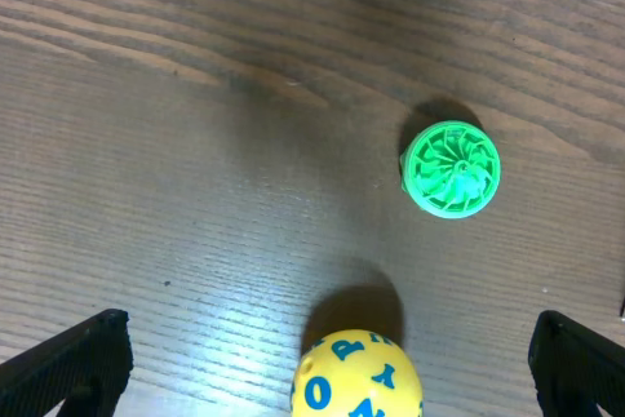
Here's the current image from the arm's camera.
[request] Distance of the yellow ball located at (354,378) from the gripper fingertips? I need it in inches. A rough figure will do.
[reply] around 4 inches
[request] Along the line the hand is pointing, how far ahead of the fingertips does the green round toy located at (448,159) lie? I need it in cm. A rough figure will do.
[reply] around 13 centimetres
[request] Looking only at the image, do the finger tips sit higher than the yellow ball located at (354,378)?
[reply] yes
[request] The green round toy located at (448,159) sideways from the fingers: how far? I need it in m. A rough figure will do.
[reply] right: 0.07 metres
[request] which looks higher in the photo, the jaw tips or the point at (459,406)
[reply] the jaw tips
